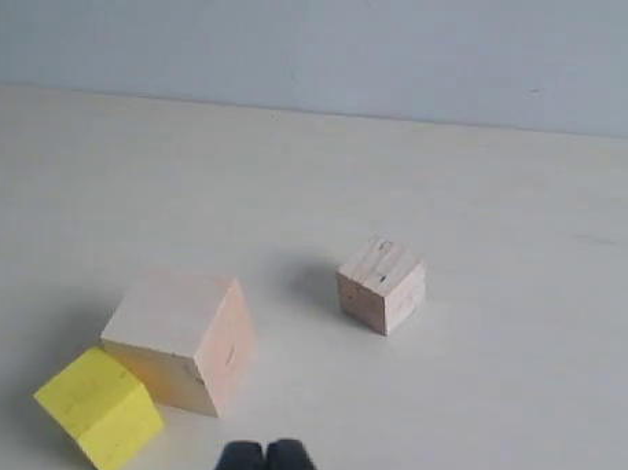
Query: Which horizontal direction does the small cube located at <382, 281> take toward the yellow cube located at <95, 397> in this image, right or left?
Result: left
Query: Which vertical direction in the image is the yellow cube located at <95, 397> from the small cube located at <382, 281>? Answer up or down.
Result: down
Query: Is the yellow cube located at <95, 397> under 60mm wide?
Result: no
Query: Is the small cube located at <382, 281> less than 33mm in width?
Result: no
